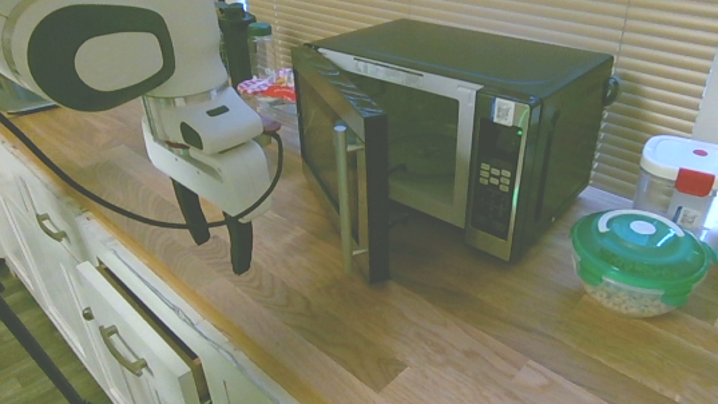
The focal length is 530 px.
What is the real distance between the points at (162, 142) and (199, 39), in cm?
16.1
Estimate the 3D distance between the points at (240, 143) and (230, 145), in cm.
1.1
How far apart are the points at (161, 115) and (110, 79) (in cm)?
8.7
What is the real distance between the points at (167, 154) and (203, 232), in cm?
11.8
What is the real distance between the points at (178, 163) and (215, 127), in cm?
11.9
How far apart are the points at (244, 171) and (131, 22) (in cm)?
16.0
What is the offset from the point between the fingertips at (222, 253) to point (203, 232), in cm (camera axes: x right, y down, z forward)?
-2.9, -2.5, 1.7
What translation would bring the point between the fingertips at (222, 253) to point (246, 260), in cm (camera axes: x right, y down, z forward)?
3.9, 0.4, -3.2
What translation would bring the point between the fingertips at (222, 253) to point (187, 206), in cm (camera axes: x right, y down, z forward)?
-3.8, -5.8, -1.3
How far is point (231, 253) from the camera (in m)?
0.606
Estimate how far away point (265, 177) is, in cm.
53.5
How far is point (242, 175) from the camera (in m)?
0.515
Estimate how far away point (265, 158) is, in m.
0.532
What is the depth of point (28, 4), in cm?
41.9
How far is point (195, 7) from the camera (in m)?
0.478
